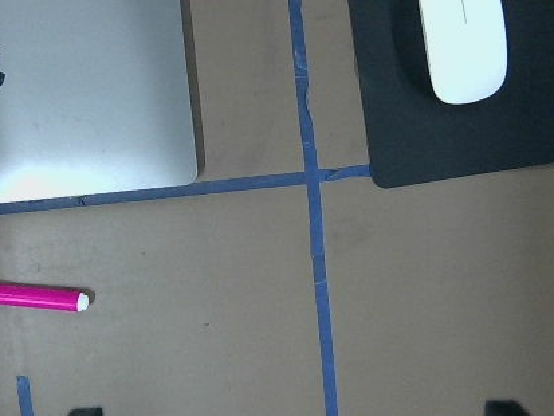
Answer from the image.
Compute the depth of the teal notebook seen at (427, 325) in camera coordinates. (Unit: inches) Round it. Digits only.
Not in the image.

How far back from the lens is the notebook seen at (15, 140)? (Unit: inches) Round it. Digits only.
18

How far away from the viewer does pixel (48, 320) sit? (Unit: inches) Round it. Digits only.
19

